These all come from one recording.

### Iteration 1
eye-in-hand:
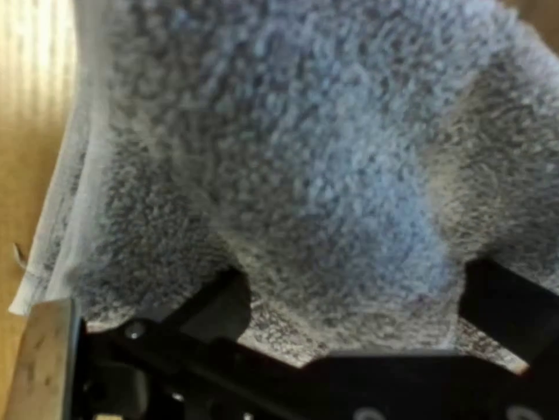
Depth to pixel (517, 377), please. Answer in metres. 0.083 m.
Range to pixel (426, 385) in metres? 0.089 m.
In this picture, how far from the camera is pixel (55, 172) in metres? 0.128 m.

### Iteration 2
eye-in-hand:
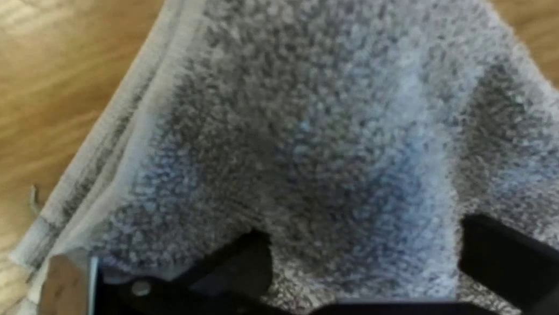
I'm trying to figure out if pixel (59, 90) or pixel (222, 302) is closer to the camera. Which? Pixel (222, 302).
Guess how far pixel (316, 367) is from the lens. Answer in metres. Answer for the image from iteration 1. 0.086 m.
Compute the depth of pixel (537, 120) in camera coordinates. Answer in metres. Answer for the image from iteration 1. 0.114 m.

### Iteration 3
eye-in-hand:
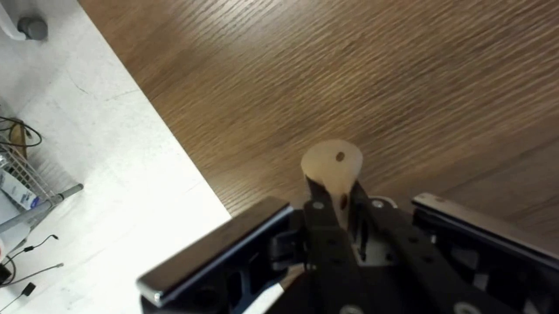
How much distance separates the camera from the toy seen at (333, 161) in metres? 0.182 m.
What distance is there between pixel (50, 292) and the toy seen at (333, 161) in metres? 1.766 m.
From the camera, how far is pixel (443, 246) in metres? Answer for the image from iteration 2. 0.141 m.
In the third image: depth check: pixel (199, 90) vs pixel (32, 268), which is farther Pixel (32, 268).
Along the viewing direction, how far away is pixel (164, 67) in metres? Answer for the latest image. 0.231 m.
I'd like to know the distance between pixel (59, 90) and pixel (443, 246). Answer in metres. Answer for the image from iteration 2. 0.145 m.
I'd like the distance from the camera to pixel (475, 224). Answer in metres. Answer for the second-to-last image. 0.144 m.
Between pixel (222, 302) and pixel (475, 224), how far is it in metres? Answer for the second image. 0.099 m.
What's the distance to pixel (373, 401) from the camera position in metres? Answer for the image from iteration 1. 0.075 m.
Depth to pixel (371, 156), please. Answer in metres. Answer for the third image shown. 0.216 m.
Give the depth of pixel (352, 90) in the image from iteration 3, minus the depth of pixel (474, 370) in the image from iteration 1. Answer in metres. 0.111 m.
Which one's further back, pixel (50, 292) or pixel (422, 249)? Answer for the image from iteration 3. Pixel (50, 292).
